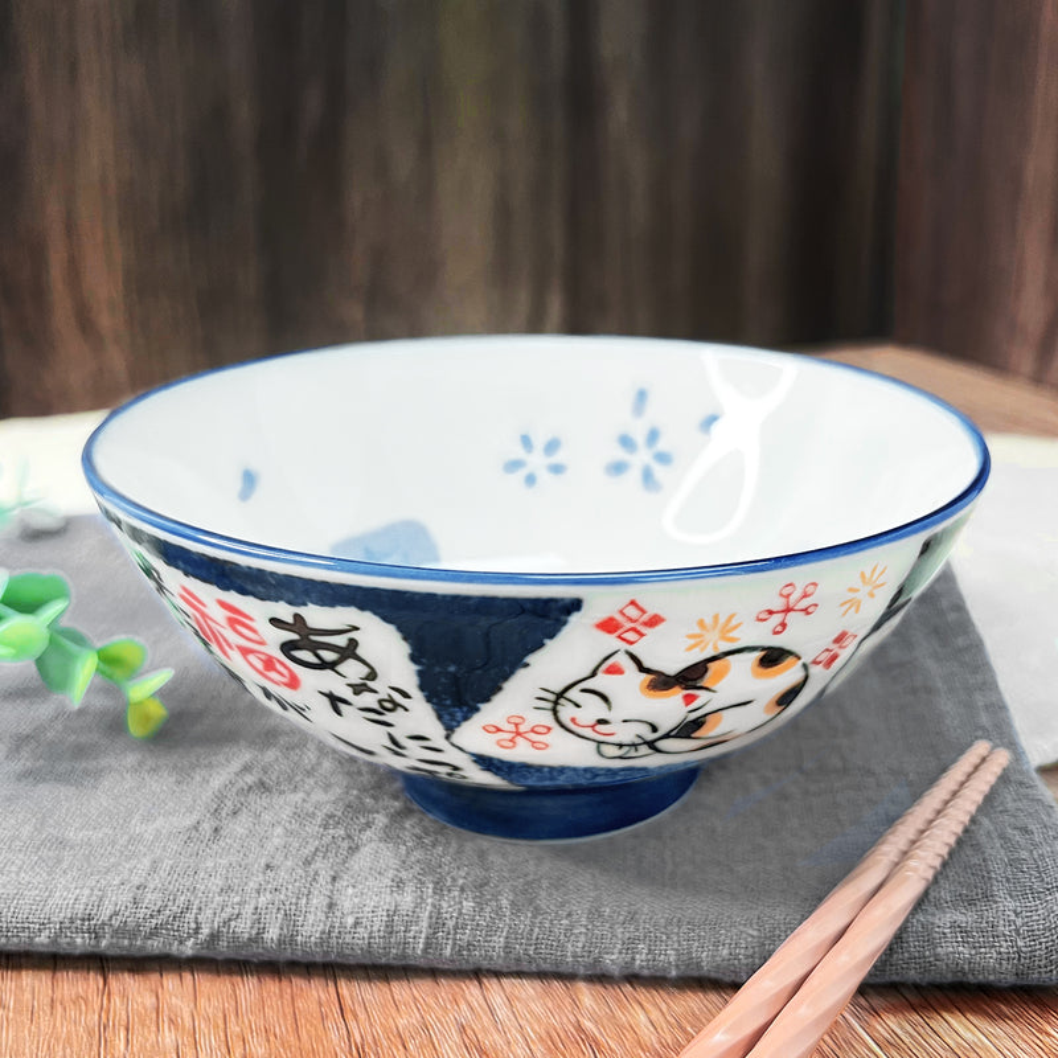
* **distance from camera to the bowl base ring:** 349 millimeters
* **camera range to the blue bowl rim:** 293 millimeters
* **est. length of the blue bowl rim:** 140 millimeters
